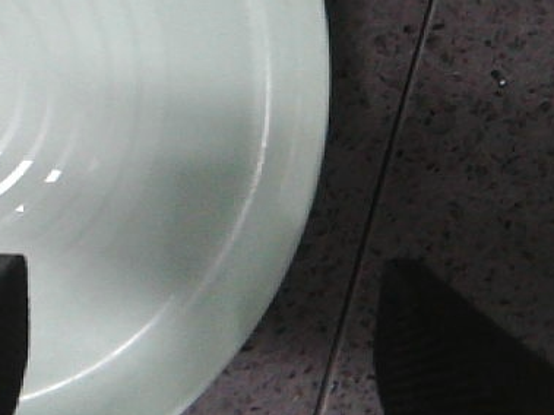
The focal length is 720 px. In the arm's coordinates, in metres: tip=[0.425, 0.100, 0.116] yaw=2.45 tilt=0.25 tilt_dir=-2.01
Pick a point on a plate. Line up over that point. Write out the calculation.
Plate: pixel (37, 38)
Where the gripper would land: (217, 245)
Gap right in the image ≈ -0.041 m
Gap up in the image ≈ 0.044 m
Image right, in the arm's axes = (cos(yaw), sin(yaw)) = (cos(2.45), sin(2.45)) = (-0.770, 0.638)
Image up, in the arm's axes = (-sin(yaw), cos(yaw)) = (-0.638, -0.770)
Move = gap right * image right + gap up * image up = -0.041 * (-0.770, 0.638) + 0.044 * (-0.638, -0.770) = (0.003, -0.060) m
New position = tip + move = (0.425, 0.100) + (0.003, -0.060) = (0.428, 0.040) m
Distance to move = sqrt(0.003^2 + (-0.060)^2) = 0.060 m
Lined up before the move (within 0.02 m)? 0.060 >= 0.02, so no
